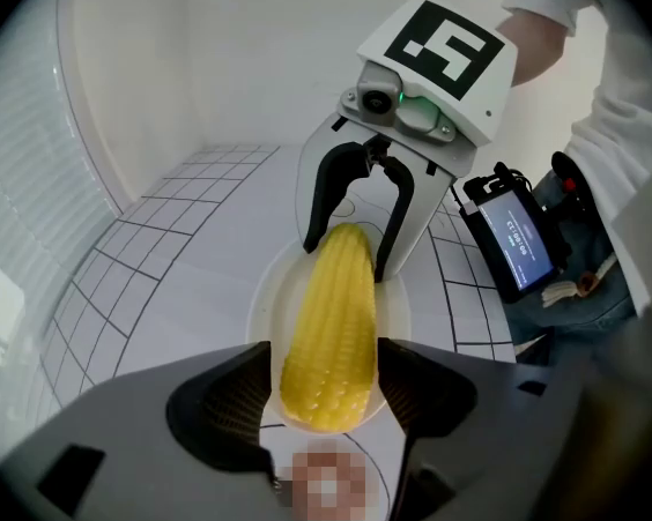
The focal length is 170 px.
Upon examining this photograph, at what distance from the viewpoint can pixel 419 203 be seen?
0.103 meters

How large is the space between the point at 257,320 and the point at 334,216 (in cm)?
15.5

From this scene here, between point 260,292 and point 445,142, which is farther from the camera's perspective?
point 260,292

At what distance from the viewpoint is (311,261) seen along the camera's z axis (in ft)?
0.526

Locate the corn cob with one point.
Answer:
(333, 312)

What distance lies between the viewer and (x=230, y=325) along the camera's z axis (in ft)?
0.415

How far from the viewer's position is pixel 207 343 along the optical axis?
4.51 inches

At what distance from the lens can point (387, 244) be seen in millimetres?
117

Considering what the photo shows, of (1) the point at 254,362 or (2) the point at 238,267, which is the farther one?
(2) the point at 238,267

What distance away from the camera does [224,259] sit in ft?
0.539

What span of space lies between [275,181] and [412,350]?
283 mm

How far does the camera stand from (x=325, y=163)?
0.116 m

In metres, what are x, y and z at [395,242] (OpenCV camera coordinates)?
(0.048, -0.013, 0.114)

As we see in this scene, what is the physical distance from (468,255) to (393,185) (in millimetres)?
168

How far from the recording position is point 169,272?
14.8cm

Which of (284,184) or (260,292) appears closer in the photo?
(260,292)

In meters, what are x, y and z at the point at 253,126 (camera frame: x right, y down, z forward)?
(-0.176, -0.328, 0.344)

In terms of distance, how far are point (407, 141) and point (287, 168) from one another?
0.832 ft
